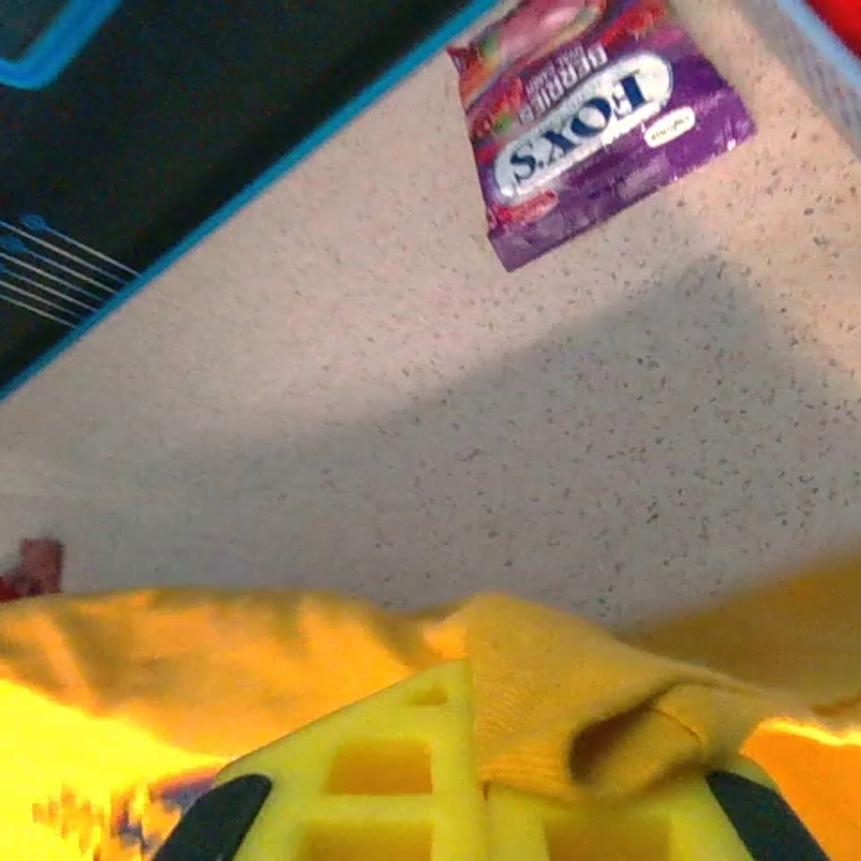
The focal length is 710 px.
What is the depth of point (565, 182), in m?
0.349
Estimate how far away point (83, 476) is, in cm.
59.7
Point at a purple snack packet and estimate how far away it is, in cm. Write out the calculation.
Pixel: (594, 103)
Opposite edges: (475, 159), (690, 40)
Apparent size = sqrt((690 - 475)^2 + (159 - 40)^2) = 246 px
Actual size: about 11.9 cm
Distance = focal length * actual size / apparent size = 710 * 11.9 / 246 = 34.3 cm
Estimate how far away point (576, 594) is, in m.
0.311
